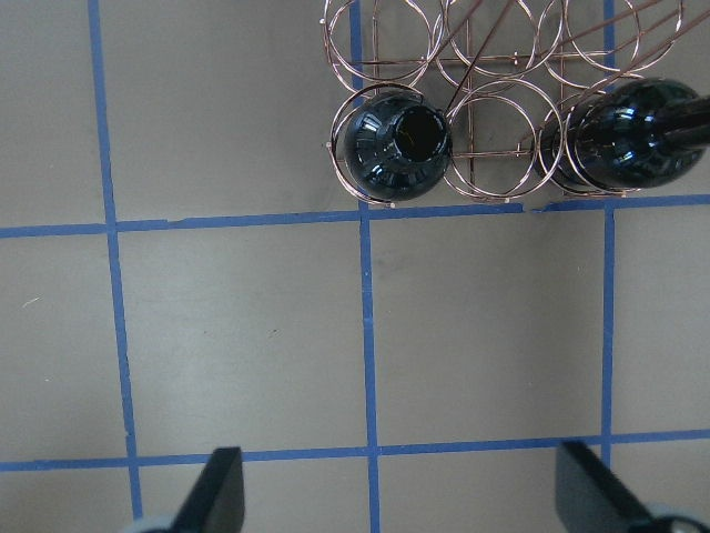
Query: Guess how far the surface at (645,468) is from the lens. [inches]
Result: 20.7 in.
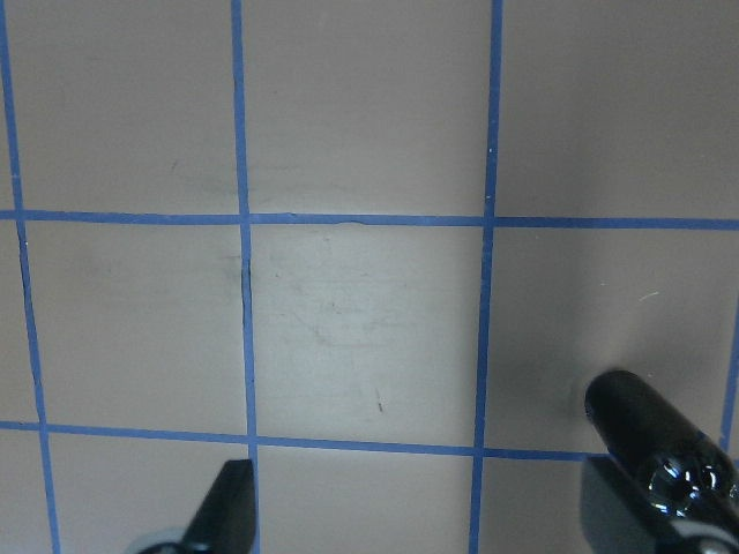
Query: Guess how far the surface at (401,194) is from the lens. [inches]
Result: 19.9 in.
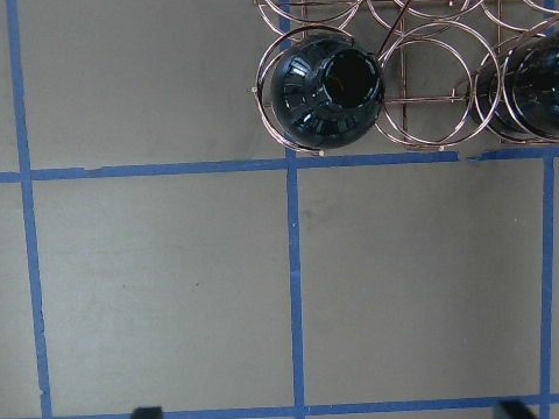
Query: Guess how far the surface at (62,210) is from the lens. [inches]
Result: 19.7 in.
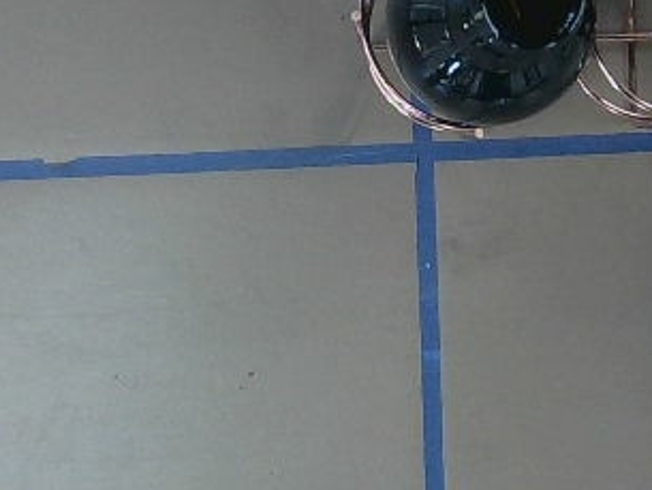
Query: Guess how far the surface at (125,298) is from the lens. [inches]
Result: 20.2 in.
